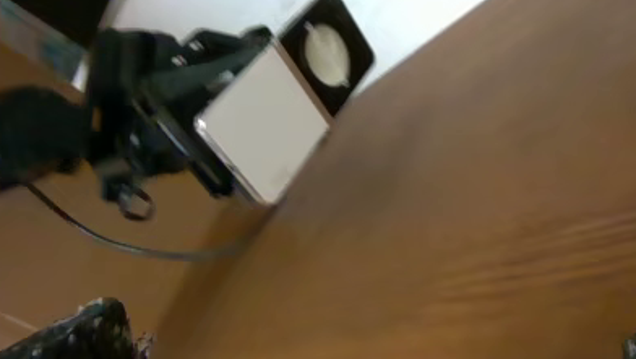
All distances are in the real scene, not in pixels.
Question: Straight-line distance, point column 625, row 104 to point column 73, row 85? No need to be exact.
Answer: 102cm

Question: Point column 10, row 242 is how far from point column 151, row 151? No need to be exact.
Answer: 69cm

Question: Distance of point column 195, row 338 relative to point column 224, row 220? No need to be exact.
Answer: 33cm

